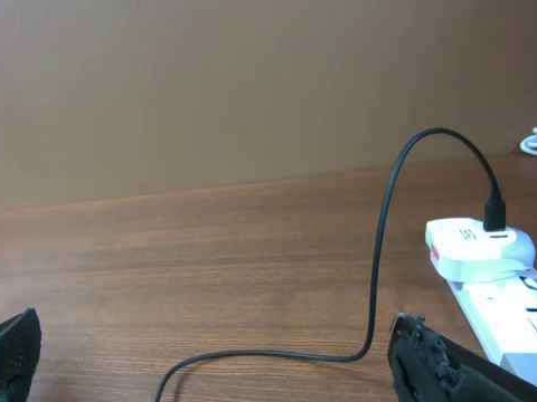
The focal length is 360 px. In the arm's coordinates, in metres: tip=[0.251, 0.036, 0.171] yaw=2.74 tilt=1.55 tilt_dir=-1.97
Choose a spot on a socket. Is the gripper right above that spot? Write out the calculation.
Socket: at (503, 292)
Spot straight below the gripper: below the picture
Gap right in the picture: about 0.200 m
Gap up in the picture: about 0.154 m
Picture right, in the arm's axes = (cos(yaw), sin(yaw)) = (cos(2.74), sin(2.74)) = (-0.920, 0.391)
Picture up, in the arm's axes = (-sin(yaw), cos(yaw)) = (-0.391, -0.920)
Move = gap right * picture right + gap up * picture up = 0.200 * (-0.920, 0.391) + 0.154 * (-0.391, -0.920) = (-0.244, -0.063) m
New position = tip + move = (0.251, 0.036) + (-0.244, -0.063) = (0.007, -0.027) m
Distance to move = sqrt((-0.244)^2 + (-0.063)^2) = 0.252 m
Lined up (within 0.02 m)? 0.252 >= 0.02, so no
